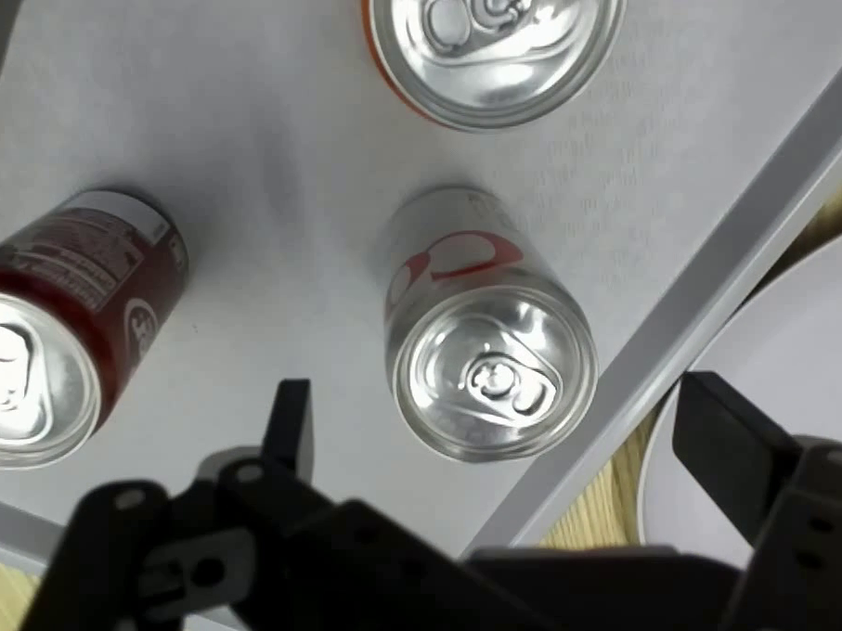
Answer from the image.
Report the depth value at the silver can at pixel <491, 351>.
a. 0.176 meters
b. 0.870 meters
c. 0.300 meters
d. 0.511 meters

a. 0.176 meters

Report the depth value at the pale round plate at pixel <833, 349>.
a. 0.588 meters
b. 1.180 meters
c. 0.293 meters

c. 0.293 meters

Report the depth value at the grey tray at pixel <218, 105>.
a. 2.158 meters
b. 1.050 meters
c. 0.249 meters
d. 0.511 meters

c. 0.249 meters

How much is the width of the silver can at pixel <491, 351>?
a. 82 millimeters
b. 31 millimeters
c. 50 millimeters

c. 50 millimeters

